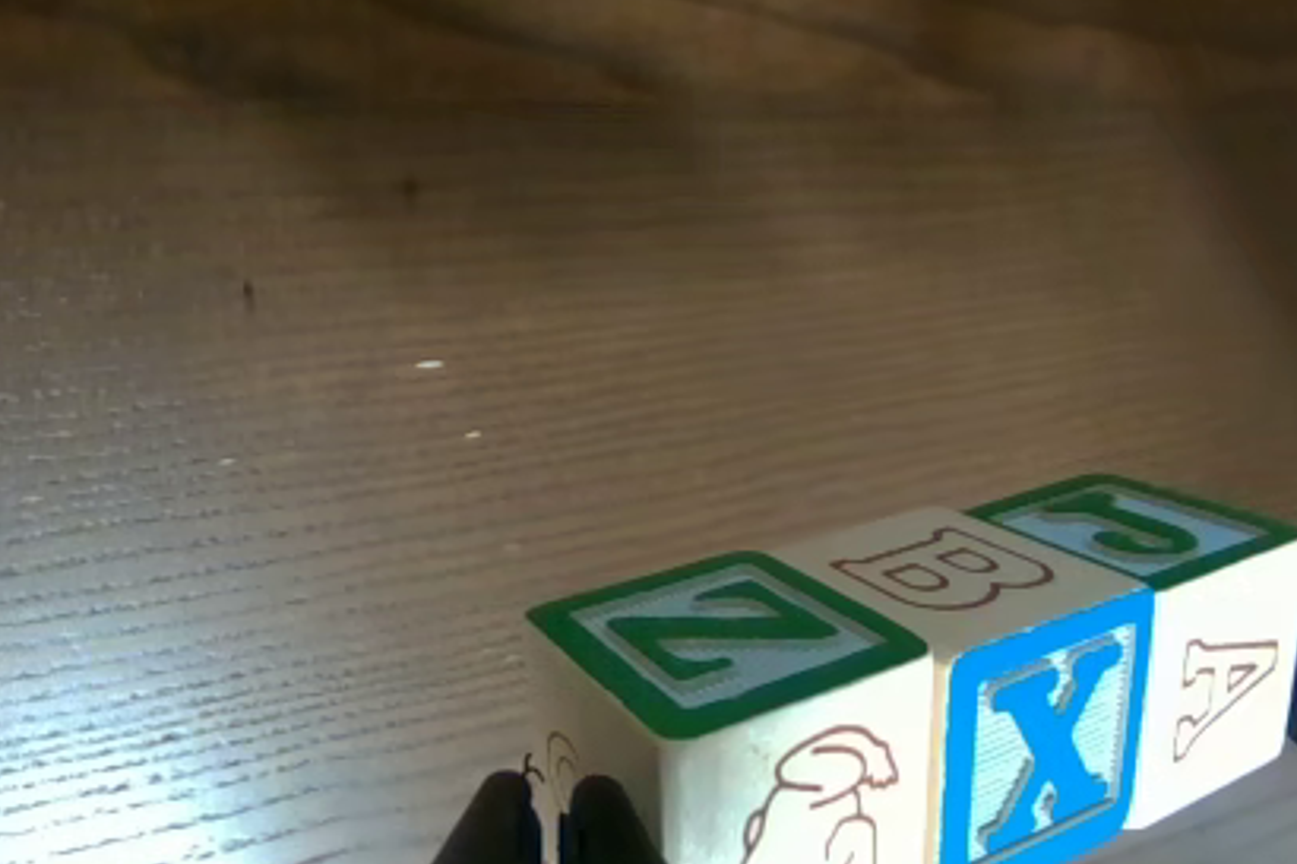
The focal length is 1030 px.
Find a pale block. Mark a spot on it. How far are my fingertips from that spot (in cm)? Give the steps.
Where the fingertips would meet: at (544, 828), depth ≈ 9.5 cm
Pale block: at (1029, 618), depth ≈ 10.0 cm
Forward = object depth - fingertip depth = 10.0 - 9.5 = 0.5 cm
Right of the fingertips ≈ 4.7 cm
Down from the fingertips ≈ -1.9 cm
Distance = √(forward² + right² + down²) = √(0.5² + 4.7² + (-1.9)²) = 5.1 cm
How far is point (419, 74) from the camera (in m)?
0.199
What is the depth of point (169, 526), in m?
0.192
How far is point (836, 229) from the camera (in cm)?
25.1
